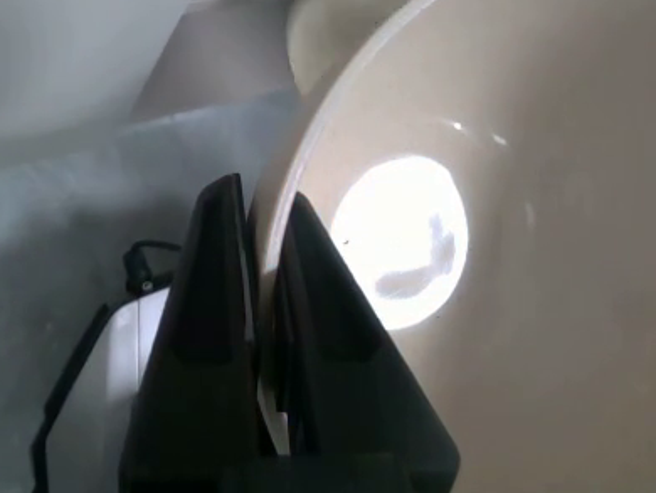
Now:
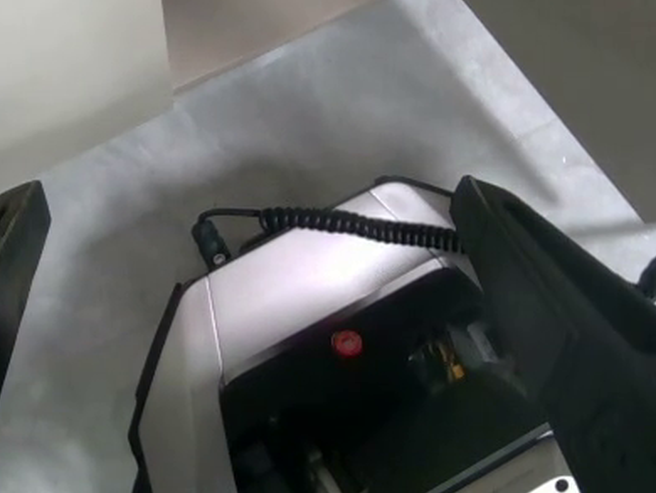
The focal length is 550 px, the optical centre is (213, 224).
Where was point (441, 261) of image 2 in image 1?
hidden
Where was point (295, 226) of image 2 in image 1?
hidden
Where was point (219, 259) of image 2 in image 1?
[147, 286]
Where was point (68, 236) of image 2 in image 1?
out of view
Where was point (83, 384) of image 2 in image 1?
out of view
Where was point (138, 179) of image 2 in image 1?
[59, 200]
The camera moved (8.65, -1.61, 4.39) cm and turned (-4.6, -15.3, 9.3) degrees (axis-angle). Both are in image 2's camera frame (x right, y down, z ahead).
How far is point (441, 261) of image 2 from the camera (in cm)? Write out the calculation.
In image 1: hidden, so can't triangulate
Depth ≈ 52.0 cm
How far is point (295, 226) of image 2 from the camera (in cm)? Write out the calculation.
In image 1: hidden, so can't triangulate
Depth ≈ 50.9 cm
